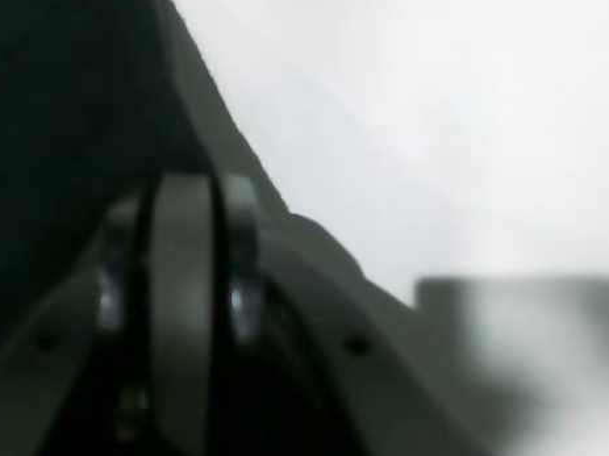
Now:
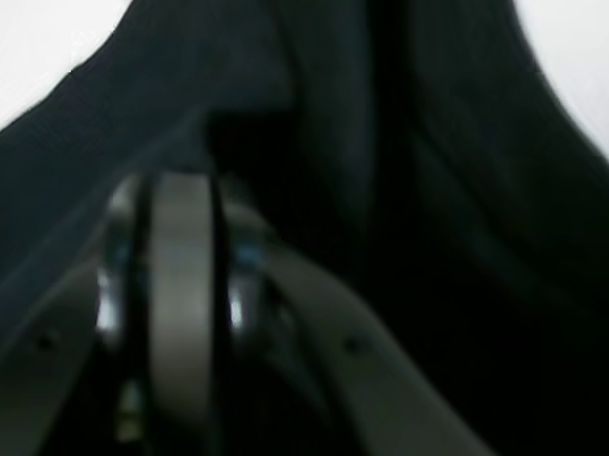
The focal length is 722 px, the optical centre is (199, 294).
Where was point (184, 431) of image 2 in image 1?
on the gripper
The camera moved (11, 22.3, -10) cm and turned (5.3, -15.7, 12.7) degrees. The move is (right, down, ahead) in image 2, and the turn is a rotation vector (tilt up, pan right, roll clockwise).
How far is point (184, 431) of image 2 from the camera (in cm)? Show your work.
Same point in image 1: it moves with the camera, so can't triangulate
Estimated depth ≈ 9.6 cm
